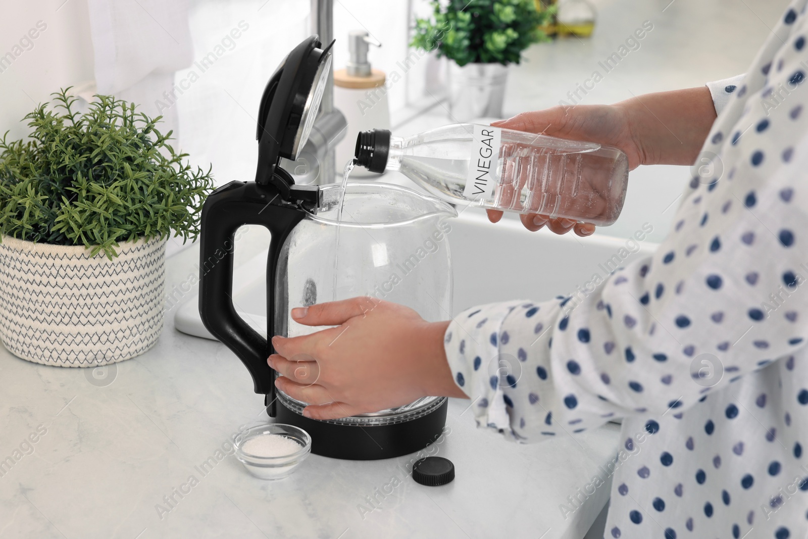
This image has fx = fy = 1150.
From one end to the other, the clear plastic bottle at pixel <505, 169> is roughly 234 millimeters.
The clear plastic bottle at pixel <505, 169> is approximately 68 millimeters in width.
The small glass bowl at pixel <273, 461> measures 54 millimeters across.
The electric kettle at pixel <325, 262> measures 190 millimeters across.
